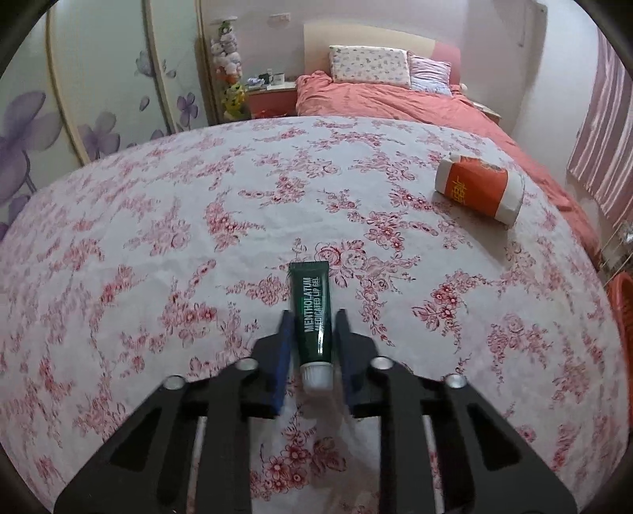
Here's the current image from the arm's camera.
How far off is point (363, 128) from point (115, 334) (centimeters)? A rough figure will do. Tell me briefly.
distance from point (115, 334) to point (363, 128) is roughly 36 centimeters
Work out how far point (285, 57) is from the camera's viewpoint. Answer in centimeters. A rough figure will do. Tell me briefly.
Looking through the camera, point (285, 57) is about 160 centimeters away.
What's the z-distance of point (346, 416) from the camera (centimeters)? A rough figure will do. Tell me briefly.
In this image, the depth of point (346, 416) is roughly 10 centimeters.
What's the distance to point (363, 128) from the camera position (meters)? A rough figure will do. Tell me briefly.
The depth of point (363, 128) is 0.30 meters.
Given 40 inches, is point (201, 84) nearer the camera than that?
no
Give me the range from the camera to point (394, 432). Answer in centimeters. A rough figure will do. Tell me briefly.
The distance between the lens and point (394, 432) is 5 centimeters.
